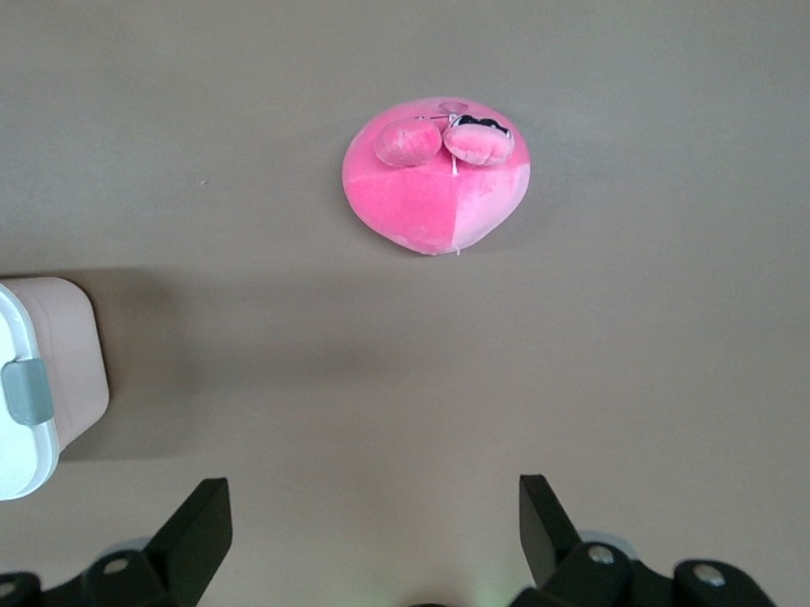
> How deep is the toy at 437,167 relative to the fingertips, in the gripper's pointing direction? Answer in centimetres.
27.4 cm.
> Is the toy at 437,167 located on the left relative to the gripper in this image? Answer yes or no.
No.
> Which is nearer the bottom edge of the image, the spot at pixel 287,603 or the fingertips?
The spot at pixel 287,603.
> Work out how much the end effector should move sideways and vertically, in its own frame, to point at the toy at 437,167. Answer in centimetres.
3.8 cm to the right, then 14.7 cm up.
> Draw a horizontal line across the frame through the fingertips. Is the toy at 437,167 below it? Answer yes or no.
No.
